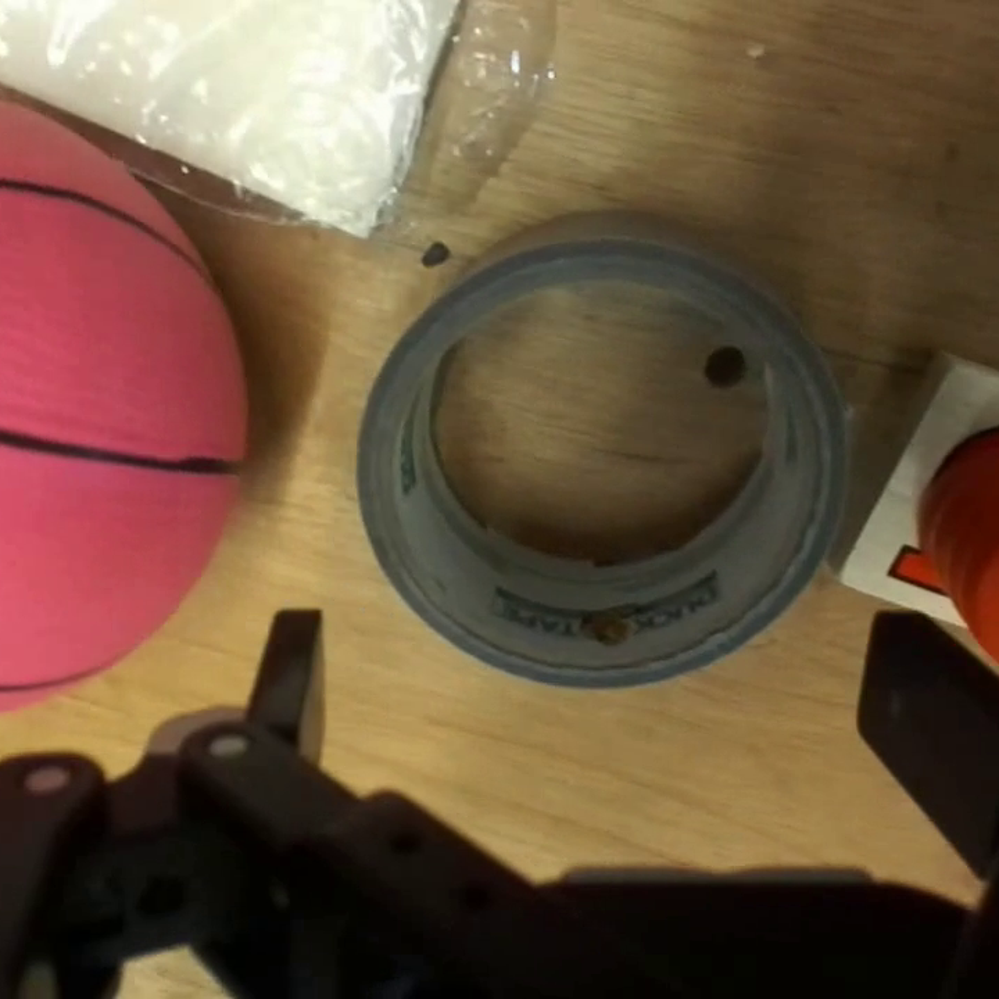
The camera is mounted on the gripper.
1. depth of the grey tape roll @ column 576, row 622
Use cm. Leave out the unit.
22.2
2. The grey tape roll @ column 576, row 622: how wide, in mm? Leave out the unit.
89
